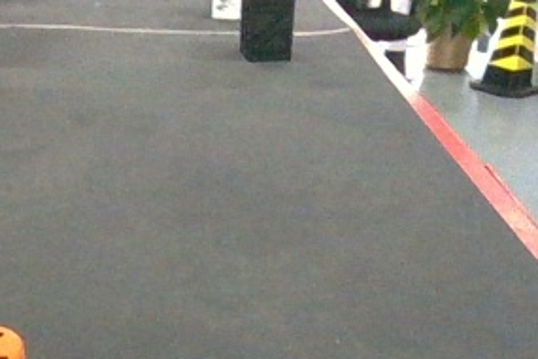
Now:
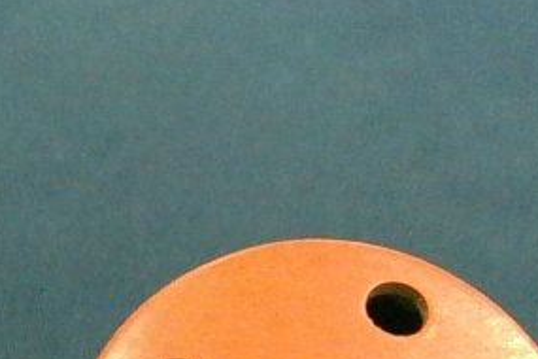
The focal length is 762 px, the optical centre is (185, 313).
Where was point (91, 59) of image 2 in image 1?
[5, 226]
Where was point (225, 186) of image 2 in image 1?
[68, 291]
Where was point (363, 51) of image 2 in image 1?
[173, 230]
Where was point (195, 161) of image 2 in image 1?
[54, 279]
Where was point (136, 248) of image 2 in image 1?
[8, 317]
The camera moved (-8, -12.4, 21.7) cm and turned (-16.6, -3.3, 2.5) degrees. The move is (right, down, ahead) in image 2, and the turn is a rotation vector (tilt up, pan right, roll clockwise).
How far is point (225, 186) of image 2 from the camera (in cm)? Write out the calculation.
Same point in image 1: (68, 291)
Lens distortion: small
Corrected for the turn = (68, 291) rotated by (16.6, 3.3, -2.5) degrees = (102, 67)
Disparity in x = 102 − 225 = -123 px
Pixels from centre = 102 − 185 = -83 px
Depth = (focal length × move right − pixels from centre × move ahead) / disparity = (762 × (-8) − (-83) × 21.7) / (-123) = (-6096 − (-1801.1)) / (-123) = -4294.9 / (-123) = 34.9 cm
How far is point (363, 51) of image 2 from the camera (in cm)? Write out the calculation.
Same point in image 1: (173, 230)
Lens distortion: small
Corrected for the turn = (173, 230) rotated by (16.6, 3.3, -2.5) degrees = (209, -8)
Disparity in x = 209 − 363 = -154 px
Pixels from centre = 209 − 185 = 24 px
Depth = (focal length × move right − pixels from centre × move ahead) / disparity = (762 × (-8) − 24 × 21.7) / (-154) = (-6096 − 520.8) / (-154) = -6616.8 / (-154) = 43.0 cm
